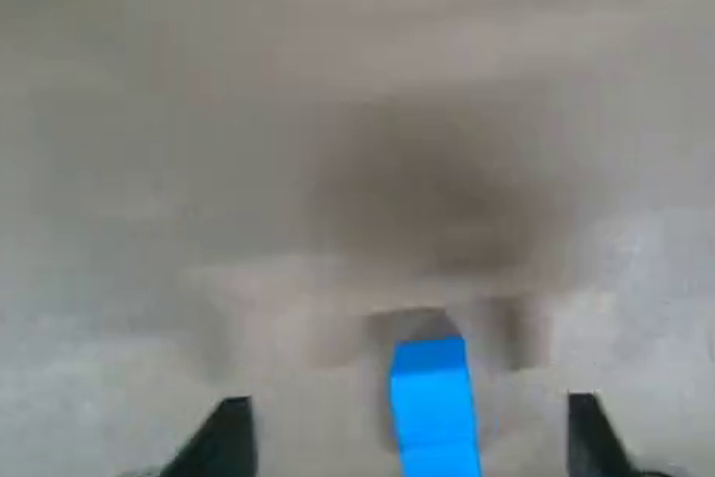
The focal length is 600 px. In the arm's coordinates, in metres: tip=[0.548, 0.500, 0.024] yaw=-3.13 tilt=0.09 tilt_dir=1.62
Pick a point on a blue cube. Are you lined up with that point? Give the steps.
Blue cube: at (434, 431)
Going straight down, the gripper lands at: (415, 403)
Offset right in the image ≈ 0.006 m
Offset up in the image ≈ 0.000 m
Image right, in the arm's axes = (cos(yaw), sin(yaw)) = (cos(-3.13), sin(-3.13)) = (-1.000, -0.012)
Image up, in the arm's axes = (-sin(yaw), cos(yaw)) = (0.012, -1.000)
Move = offset right × image right + offset up × image up = 0.006 × (-1.000, -0.012) + 0.000 × (0.012, -1.000) = (-0.006, 0.000) m
Target = tip + move = (0.548, 0.500) + (-0.006, 0.000) = (0.542, 0.500) m
Distance to move = √((-0.006)² + 0.000²) = 0.006 m
Lined up (within 0.02 m)? 0.006 < 0.02, so yes
